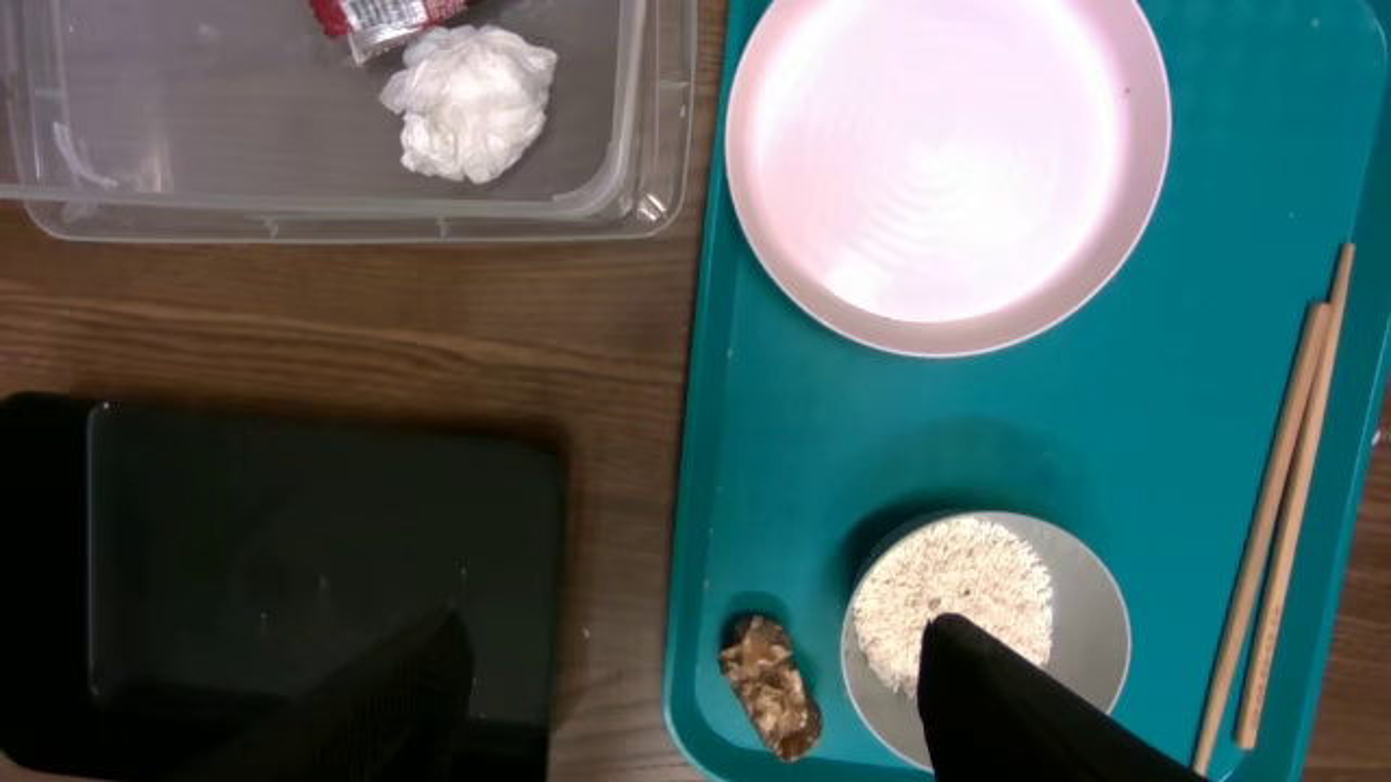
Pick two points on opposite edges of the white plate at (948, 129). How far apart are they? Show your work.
Actual span: about 18.6 cm
Edge pixels: (729, 178), (1161, 178)
Span in the image = 1161 - 729 = 432 px
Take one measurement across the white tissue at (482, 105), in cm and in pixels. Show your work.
Actual span: about 7.3 cm
Edge pixels: (384, 87), (545, 117)
Span in the image = sqrt((545 - 384)^2 + (117 - 87)^2) = 164 px
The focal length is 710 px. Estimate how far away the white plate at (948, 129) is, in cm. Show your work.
Distance from the camera = focal length * actual span / span in the image = 710 * 18.6 / 432 = 30.6 cm
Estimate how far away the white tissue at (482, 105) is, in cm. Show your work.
Distance from the camera = focal length * actual span / span in the image = 710 * 7.3 / 164 = 31.6 cm
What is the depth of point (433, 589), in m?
0.359
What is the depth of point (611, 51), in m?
0.324
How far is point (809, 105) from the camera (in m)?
0.318
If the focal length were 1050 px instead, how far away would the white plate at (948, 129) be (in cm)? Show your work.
Distance from the camera = focal length * actual span / span in the image = 1050 * 18.6 / 432 = 45.2 cm
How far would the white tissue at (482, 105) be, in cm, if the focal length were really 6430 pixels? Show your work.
Distance from the camera = focal length * actual span / span in the image = 6430 * 7.3 / 164 = 286.2 cm
